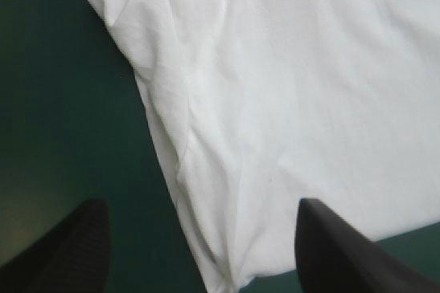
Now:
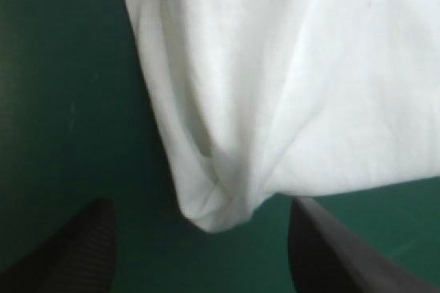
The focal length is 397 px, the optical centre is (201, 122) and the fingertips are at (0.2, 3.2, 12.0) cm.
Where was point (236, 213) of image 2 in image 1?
[231, 289]
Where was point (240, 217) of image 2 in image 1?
[234, 290]
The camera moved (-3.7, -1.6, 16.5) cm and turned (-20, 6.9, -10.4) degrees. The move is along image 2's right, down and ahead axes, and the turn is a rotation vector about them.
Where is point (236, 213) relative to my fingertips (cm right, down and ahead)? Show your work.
In image 1: (231, 289)
Lens distortion: small
With the camera's turn undone = (231, 289) rotated by (20, -6.9, 10.4) degrees = (166, 140)
Shift in y = 140 - 213 = -73 px
Pixels from centre = 140 - 122 = 18 px
Depth = (focal length * move down - pixels from centre * move ahead) / shift = (397 * (-1.6) - 18 * 16.5) / (-73) = (-635.2 - 297) / (-73) = -932.2 / (-73) = 12.8 cm
Right of the camera = (x - centre x) * depth / focal length = (236 - 201) * 12.8 / 397 = 1.1 cm
Down from the camera = (y - centre y) * depth / focal length = (213 - 122) * 12.8 / 397 = 2.9 cm
Offset = (right, down, depth) - fingertips = (1.1, 2.9, 12.8) - (0.2, 3.2, 12.0) = (0.9, -0.3, 0.8) cm
Is that point where the fingertips would close? maybe
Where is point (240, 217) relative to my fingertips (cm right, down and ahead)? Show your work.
In image 1: (234, 290)
Lens distortion: small
With the camera's turn undone = (234, 290) rotated by (20, -6.9, 10.4) degrees = (169, 142)
Shift in y = 142 - 217 = -75 px
Pixels from centre = 142 - 122 = 20 px
Depth = (focal length * move down - pixels from centre * move ahead) / shift = (397 * (-1.6) - 20 * 16.5) / (-75) = (-635.2 - 330) / (-75) = -965.2 / (-75) = 12.9 cm
Right of the camera = (x - centre x) * depth / focal length = (240 - 201) * 12.9 / 397 = 1.3 cm
Down from the camera = (y - centre y) * depth / focal length = (217 - 122) * 12.9 / 397 = 3.1 cm
Offset = (right, down, depth) - fingertips = (1.3, 3.1, 12.9) - (0.2, 3.2, 12.0) = (1.1, -0.1, 0.9) cm
Is that point where the fingertips would close? maybe
